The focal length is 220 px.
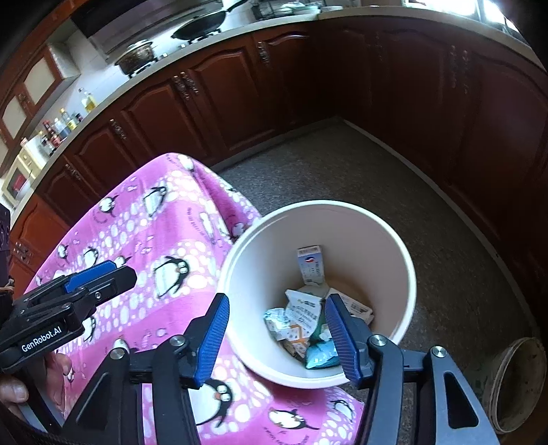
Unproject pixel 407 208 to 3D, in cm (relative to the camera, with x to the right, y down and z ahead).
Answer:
(56.7, -7.5, 79.5)

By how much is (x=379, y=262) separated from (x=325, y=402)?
23.2 cm

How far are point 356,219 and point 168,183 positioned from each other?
294 mm

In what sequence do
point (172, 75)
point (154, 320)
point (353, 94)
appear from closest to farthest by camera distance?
point (154, 320) → point (172, 75) → point (353, 94)

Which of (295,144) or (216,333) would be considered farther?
(295,144)

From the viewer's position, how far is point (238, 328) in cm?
26.5

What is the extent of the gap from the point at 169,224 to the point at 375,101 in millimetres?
1087

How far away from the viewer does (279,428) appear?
134 millimetres

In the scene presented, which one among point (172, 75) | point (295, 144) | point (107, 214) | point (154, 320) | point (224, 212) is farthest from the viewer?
point (295, 144)

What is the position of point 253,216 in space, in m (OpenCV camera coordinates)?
(-0.045, -0.013, 0.475)

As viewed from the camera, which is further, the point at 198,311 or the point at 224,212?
the point at 224,212

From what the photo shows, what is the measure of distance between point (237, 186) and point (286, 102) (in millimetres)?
581

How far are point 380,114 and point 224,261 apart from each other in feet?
3.441

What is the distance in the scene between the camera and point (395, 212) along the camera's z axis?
80.2 cm

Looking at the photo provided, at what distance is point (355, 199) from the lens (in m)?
0.908

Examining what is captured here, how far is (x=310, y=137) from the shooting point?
1.300 m

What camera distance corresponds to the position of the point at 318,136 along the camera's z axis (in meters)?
1.284

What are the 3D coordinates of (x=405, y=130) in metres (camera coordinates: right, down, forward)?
(0.598, -0.443, 0.797)

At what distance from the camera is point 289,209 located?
342 mm

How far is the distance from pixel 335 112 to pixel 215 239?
1.326 meters

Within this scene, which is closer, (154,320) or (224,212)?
(154,320)

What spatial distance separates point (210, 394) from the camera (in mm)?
128

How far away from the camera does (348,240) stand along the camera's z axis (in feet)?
1.160
